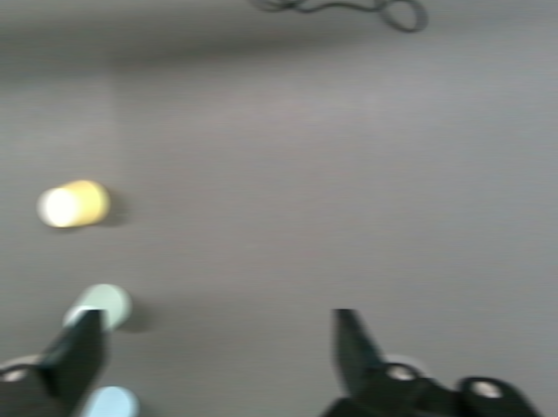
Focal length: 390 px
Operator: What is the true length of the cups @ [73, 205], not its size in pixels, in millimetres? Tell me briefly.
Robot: Roughly 103 mm.
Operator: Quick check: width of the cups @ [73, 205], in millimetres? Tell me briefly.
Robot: About 70 mm, judging by the image.
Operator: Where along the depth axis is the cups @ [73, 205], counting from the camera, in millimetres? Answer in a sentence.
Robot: The camera is 575 mm from the cups @ [73, 205].
